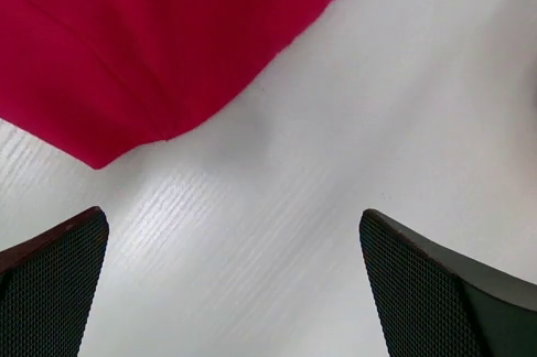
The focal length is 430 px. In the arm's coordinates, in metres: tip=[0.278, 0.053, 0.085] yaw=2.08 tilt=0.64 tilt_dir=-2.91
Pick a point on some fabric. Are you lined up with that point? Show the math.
Fabric: pixel (98, 23)
Spot straight below the gripper: (204, 165)
Error right in the image: about -0.045 m
Error up in the image: about 0.067 m
Image right, in the arm's axes = (cos(yaw), sin(yaw)) = (cos(2.08), sin(2.08)) = (-0.487, 0.873)
Image up, in the arm's axes = (-sin(yaw), cos(yaw)) = (-0.873, -0.487)
Move = error right * image right + error up * image up = -0.045 * (-0.487, 0.873) + 0.067 * (-0.873, -0.487) = (-0.037, -0.072) m
Goal = tip + move = (0.278, 0.053) + (-0.037, -0.072) = (0.241, -0.019) m
Length of the move = sqrt((-0.037)^2 + (-0.072)^2) = 0.081 m
Lined up (within 0.02 m)? 0.081 >= 0.02, so no
